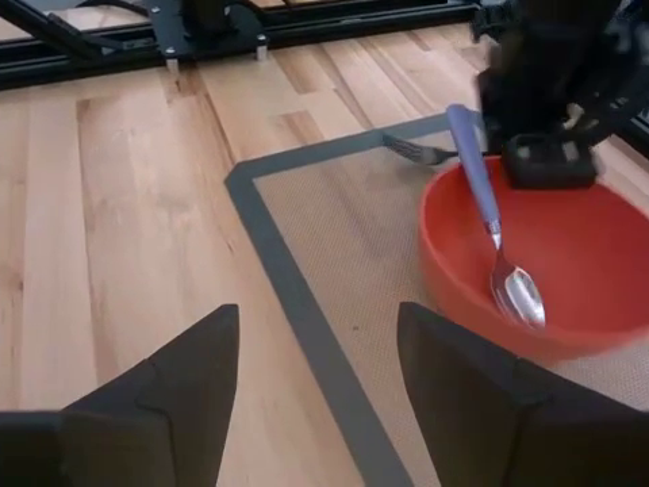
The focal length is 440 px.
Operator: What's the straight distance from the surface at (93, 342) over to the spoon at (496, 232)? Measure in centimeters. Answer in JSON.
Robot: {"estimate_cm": 27.9}
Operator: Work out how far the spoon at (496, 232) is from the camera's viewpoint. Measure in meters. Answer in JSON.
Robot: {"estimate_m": 0.302}
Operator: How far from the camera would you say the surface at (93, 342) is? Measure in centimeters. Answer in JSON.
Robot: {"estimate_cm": 27.9}
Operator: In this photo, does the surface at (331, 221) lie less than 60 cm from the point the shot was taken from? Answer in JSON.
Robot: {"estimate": true}
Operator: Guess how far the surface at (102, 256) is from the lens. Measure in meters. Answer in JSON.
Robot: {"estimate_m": 0.324}
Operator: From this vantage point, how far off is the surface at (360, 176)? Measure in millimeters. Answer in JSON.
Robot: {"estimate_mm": 409}
